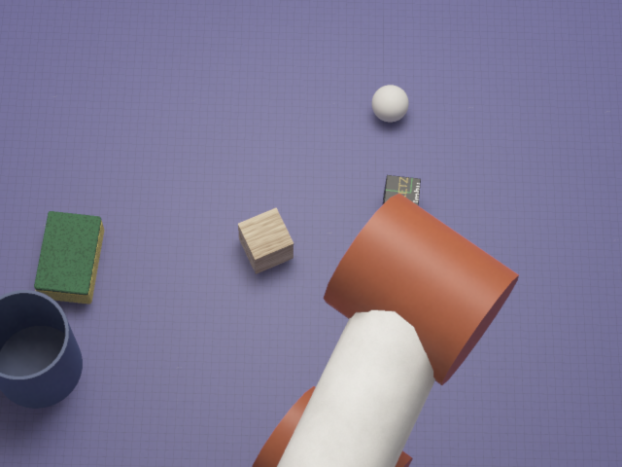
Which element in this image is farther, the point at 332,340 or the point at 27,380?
the point at 332,340

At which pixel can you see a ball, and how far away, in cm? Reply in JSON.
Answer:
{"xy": [390, 103], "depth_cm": 153.3}

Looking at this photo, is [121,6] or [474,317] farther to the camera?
[121,6]

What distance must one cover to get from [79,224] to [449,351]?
0.58 m

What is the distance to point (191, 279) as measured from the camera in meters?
1.49

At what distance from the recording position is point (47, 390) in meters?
1.39

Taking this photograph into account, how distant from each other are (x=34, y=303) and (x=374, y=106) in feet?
1.38

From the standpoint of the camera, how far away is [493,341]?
4.846 ft

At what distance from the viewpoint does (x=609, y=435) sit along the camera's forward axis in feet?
4.74

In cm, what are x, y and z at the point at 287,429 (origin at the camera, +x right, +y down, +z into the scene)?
(-2.0, 16.8, 123.1)

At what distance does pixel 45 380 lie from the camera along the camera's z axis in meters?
1.37

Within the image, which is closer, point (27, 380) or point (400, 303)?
point (400, 303)

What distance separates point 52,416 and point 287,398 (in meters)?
0.23

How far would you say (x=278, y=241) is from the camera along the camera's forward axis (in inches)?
57.70

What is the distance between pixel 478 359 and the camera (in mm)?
1469

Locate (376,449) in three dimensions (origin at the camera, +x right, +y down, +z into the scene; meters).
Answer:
(0.046, 0.151, 1.007)

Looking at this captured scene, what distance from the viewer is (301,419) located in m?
1.04

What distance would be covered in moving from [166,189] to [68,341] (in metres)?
0.24
